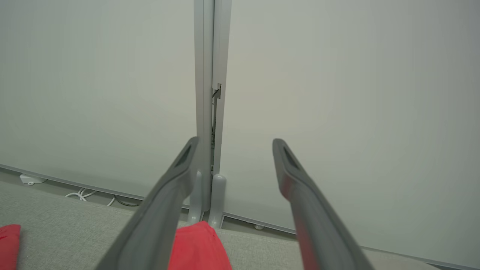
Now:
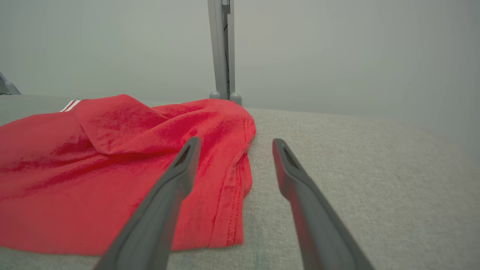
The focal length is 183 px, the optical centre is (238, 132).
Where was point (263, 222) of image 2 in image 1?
out of view
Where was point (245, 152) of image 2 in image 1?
out of view
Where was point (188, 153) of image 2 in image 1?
on the gripper
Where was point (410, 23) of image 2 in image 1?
[403, 131]
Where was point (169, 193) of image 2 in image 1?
on the gripper
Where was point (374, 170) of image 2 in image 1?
out of view
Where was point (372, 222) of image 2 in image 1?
out of view
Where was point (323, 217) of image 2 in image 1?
on the gripper
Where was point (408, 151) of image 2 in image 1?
out of view
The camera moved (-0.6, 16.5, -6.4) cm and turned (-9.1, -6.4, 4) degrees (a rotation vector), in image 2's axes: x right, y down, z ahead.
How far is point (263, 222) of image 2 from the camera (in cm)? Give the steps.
Same point in image 1: out of view, so can't triangulate
Estimated depth ≈ 15.8 cm
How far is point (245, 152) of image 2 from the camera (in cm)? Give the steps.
Same point in image 1: out of view, so can't triangulate
Estimated depth ≈ 22.1 cm
